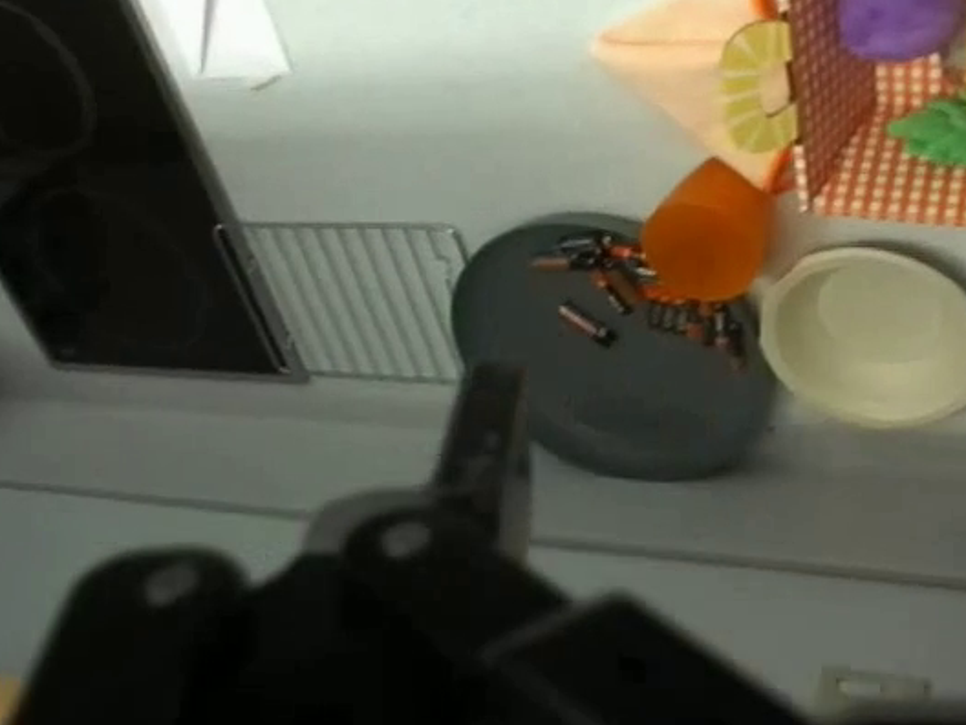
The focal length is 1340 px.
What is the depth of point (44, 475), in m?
1.300
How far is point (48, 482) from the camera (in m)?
1.295
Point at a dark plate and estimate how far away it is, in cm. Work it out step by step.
Pixel: (619, 398)
Opposite edges: (475, 253), (749, 451)
Size in pixels = √((749 − 475)² + (451 − 253)²) = 338 px
Real size ≈ 25.7 cm
Distance = focal length × real size / size in pixels = 1340 × 25.7 / 338 = 101.9 cm
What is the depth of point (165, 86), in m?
1.045
